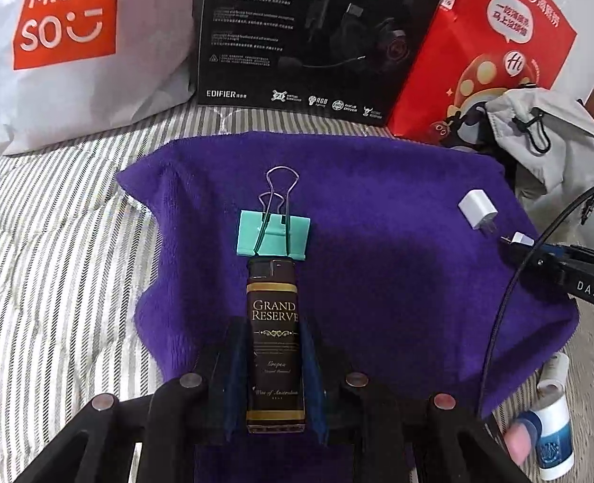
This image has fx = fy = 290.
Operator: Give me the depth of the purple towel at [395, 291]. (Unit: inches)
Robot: 7.3 in
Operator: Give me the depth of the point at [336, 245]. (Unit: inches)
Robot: 7.6 in
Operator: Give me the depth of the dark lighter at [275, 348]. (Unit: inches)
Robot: 4.4 in
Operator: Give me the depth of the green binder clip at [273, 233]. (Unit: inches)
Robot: 6.7 in
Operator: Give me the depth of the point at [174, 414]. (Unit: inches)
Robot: 2.3 in
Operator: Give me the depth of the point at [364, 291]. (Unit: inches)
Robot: 7.0 in
